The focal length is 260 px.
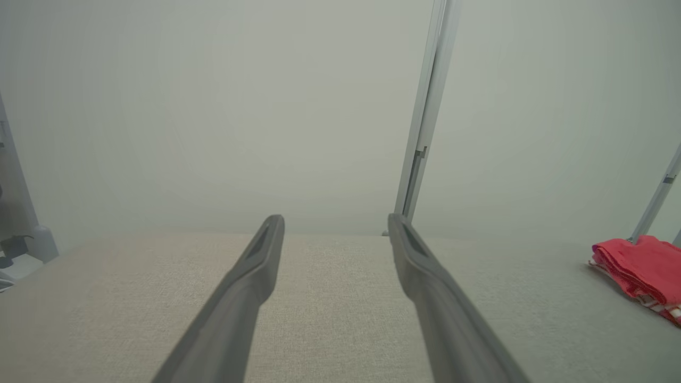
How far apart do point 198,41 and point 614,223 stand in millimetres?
1409

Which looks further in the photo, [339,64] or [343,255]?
[339,64]

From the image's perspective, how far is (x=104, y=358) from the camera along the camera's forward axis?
225 mm

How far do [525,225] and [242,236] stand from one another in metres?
0.895

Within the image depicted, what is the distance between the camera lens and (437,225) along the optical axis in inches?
33.46

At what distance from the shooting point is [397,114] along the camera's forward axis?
701mm

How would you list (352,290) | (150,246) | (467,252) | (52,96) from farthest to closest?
(52,96) > (467,252) > (150,246) > (352,290)

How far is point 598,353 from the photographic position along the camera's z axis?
0.271 meters

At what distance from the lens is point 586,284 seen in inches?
15.82

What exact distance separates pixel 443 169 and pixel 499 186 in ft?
0.660

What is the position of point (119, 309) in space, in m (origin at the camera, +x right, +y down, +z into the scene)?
(-0.240, 0.136, 0.281)

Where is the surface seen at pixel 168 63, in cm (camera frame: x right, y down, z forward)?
(-38.1, -27.8, 58.0)

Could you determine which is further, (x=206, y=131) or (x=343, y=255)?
(x=206, y=131)

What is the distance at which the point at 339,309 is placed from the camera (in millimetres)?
302

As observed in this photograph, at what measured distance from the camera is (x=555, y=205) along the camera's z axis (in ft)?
2.799

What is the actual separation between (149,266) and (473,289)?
1.473ft

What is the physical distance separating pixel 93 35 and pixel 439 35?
0.793 m

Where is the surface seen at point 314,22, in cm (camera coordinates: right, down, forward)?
(-5.4, -37.9, 60.0)

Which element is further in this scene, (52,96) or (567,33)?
(567,33)

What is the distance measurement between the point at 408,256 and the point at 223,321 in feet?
0.179

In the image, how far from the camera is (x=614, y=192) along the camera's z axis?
85.3 centimetres

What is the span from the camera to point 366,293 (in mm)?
333

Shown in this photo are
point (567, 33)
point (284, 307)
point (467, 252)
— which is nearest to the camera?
point (284, 307)
